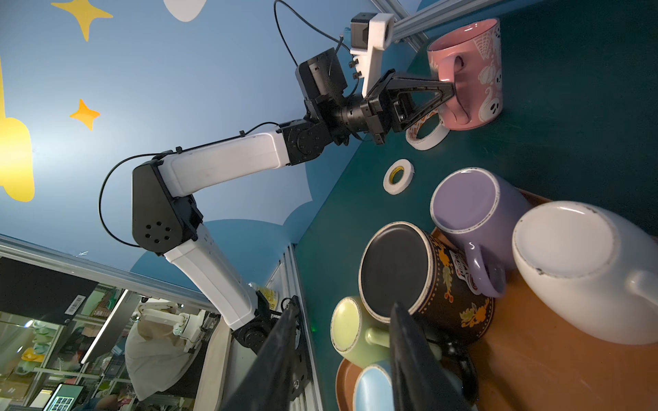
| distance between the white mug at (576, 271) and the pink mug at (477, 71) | 244 millimetres. |
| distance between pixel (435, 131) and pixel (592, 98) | 195 millimetres. |
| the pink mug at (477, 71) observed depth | 294 millimetres. |
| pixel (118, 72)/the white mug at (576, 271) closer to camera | The white mug at (576, 271). |
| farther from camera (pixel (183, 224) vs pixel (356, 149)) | Pixel (356, 149). |
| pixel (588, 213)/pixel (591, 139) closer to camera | Pixel (588, 213). |
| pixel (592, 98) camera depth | 269 millimetres. |
